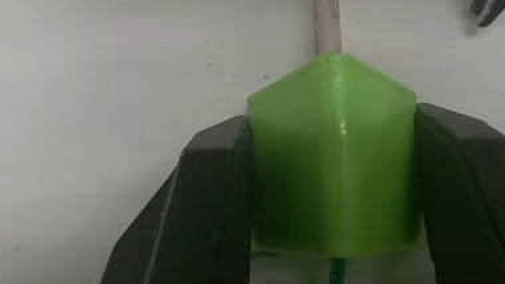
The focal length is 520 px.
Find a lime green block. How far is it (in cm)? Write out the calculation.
Position in the image: (332, 124)
Opposite edges: (330, 54), (337, 256)
Size in the image = √((337 − 330)² + (256 − 54)²) = 202 px
Real size ≈ 3.1 cm
Distance = focal length × real size / size in the image = 520 × 3.1 / 202 = 8.0 cm
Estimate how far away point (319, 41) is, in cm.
10.6
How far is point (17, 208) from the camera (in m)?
0.098
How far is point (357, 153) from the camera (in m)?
0.080
